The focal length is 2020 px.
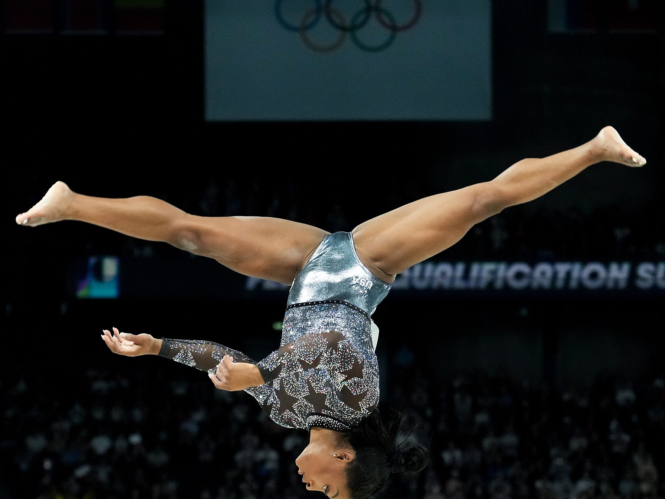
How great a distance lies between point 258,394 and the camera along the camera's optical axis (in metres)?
10.9

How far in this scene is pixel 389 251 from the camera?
1118 centimetres

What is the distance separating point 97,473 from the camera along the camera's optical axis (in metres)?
29.6

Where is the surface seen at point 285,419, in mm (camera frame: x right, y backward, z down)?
(-252, -10808, 911)

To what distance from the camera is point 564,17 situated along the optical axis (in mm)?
35315

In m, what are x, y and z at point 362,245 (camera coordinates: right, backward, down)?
(0.17, -11.35, -0.02)

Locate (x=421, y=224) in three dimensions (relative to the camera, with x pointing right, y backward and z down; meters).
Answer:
(0.48, -10.97, -0.14)

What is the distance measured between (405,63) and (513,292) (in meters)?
4.49

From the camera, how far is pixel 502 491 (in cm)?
2905

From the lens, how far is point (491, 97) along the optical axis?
36511 mm

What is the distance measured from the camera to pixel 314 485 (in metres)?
10.3

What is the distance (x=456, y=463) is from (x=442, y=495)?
1.75 meters

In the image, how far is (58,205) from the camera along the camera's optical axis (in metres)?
10.1

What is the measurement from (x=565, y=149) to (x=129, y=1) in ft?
39.5

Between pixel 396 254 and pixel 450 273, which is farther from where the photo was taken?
pixel 450 273

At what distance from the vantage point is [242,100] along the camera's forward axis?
1403 inches

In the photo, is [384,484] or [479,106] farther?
[479,106]

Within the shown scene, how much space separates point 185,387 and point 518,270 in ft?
19.9

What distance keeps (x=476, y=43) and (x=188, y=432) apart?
8.50m

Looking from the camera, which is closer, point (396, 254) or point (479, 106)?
point (396, 254)

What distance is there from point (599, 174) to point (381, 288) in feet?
108
